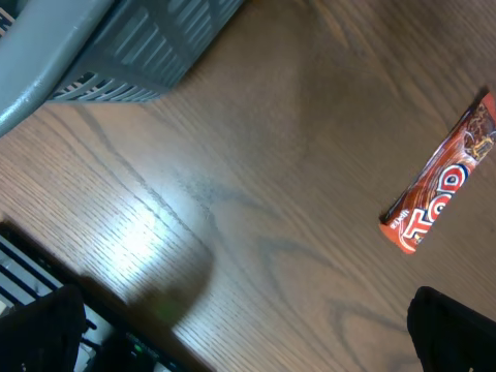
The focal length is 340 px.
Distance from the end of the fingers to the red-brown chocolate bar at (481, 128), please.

0.366 meters.

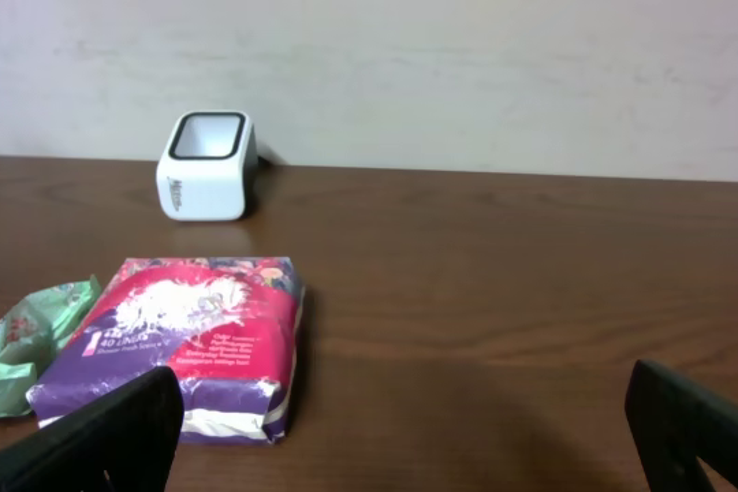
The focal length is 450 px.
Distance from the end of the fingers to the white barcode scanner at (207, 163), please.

0.422 meters.

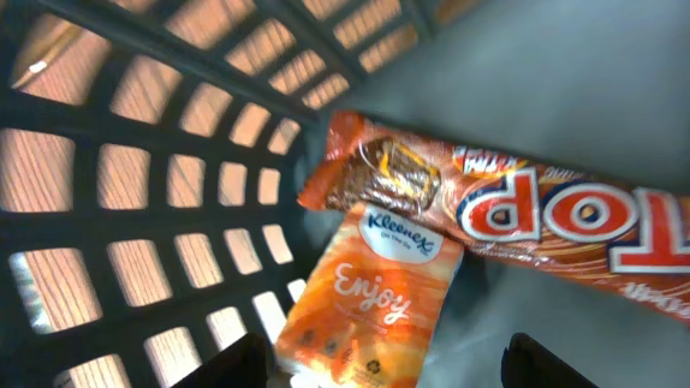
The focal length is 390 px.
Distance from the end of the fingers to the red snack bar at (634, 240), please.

0.111 meters.

